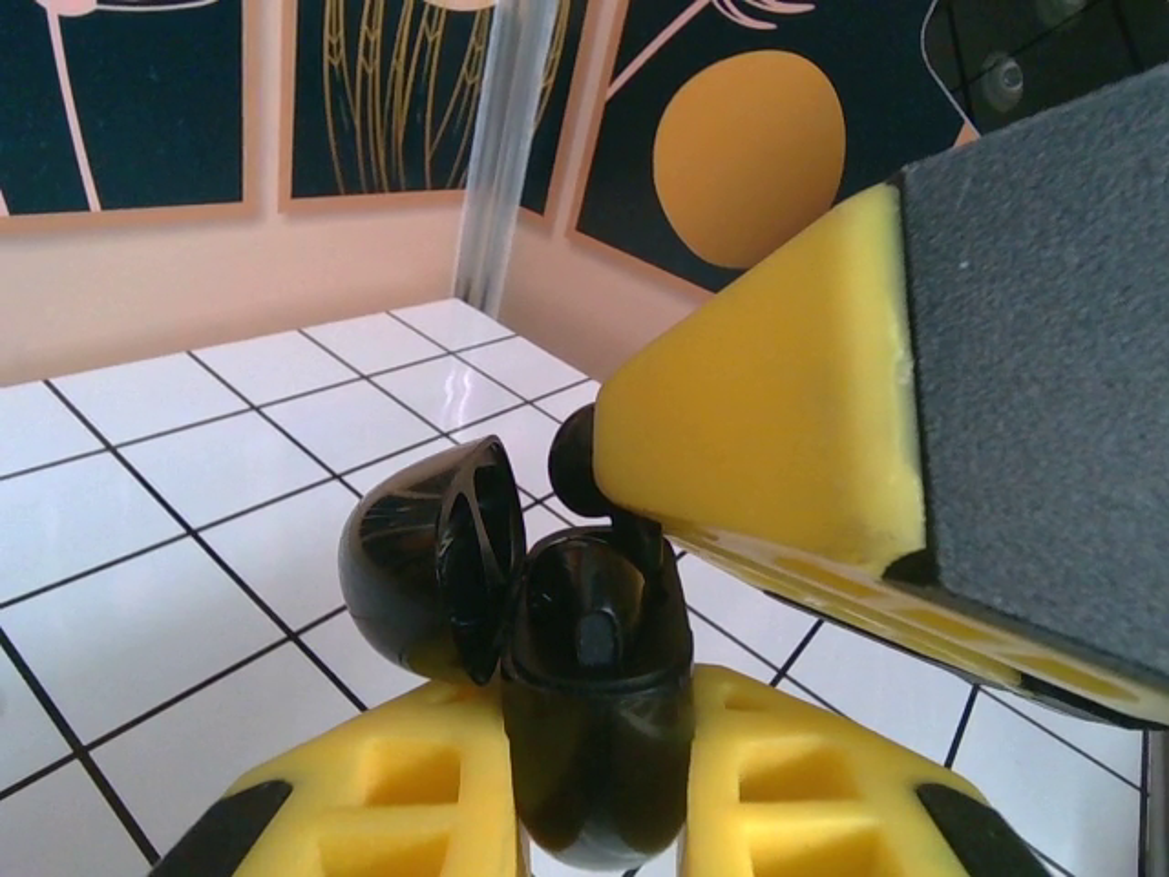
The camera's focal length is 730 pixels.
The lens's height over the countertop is 31.3 cm.
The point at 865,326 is 29.5 cm above the countertop.
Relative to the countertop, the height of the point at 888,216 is 30.3 cm.
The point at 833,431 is 28.7 cm above the countertop.
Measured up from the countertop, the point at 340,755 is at 25.0 cm.
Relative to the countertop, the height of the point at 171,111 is 17.7 cm.
